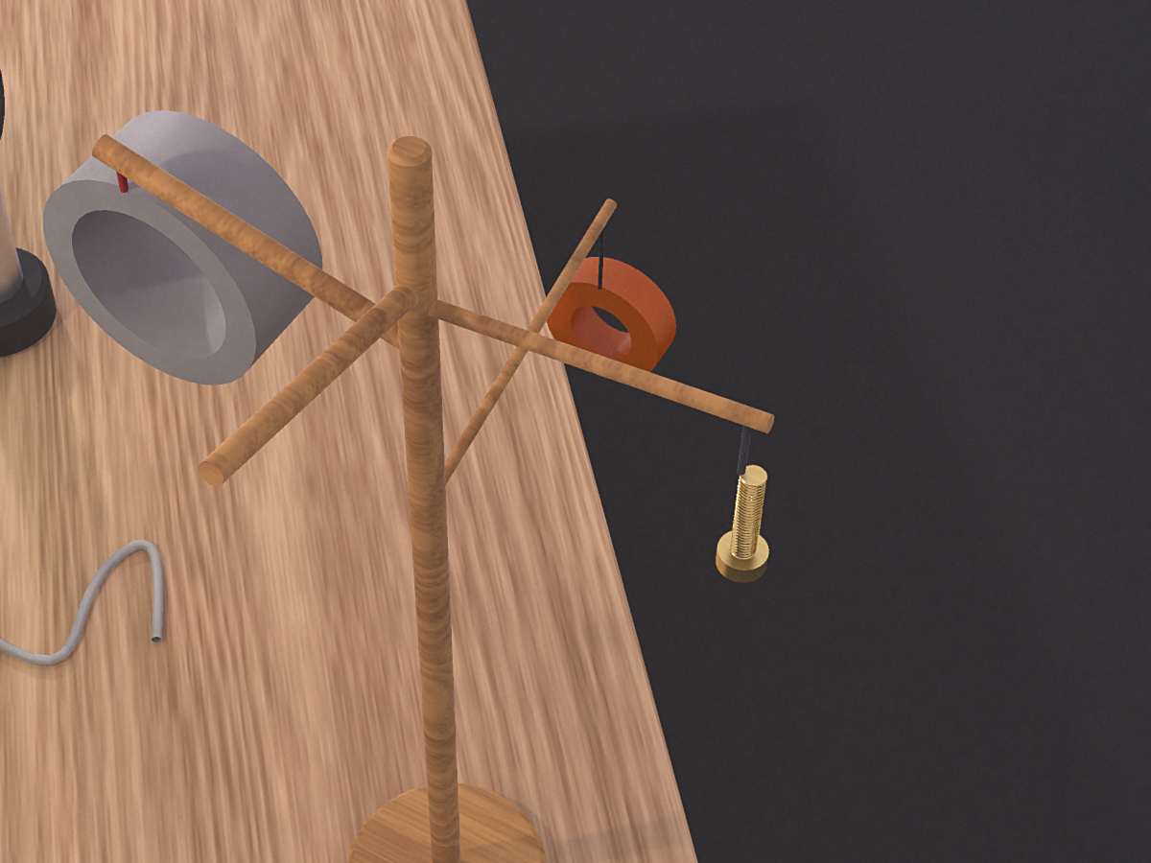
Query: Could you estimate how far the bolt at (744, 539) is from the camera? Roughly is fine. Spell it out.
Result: seventy-three centimetres
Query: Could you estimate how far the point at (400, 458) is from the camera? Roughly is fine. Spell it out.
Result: one hundred twenty-six centimetres
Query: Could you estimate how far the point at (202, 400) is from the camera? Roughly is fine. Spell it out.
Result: one hundred twenty-eight centimetres
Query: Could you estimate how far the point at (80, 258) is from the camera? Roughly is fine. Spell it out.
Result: eighty-three centimetres
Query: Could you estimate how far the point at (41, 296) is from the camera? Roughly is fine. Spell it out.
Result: one hundred thirty centimetres
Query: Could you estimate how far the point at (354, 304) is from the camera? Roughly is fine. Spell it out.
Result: seventy-five centimetres
